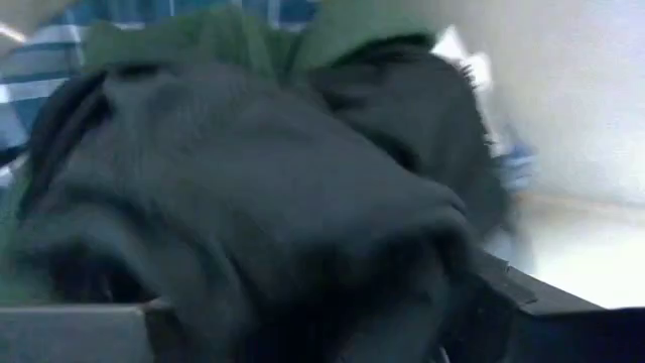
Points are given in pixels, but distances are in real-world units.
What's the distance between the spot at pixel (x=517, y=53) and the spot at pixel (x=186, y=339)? About 36.8 centimeters.
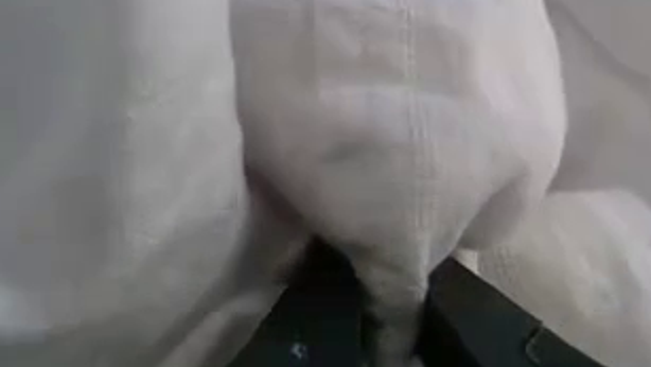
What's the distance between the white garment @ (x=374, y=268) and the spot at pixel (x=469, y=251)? About 2.9 centimeters.
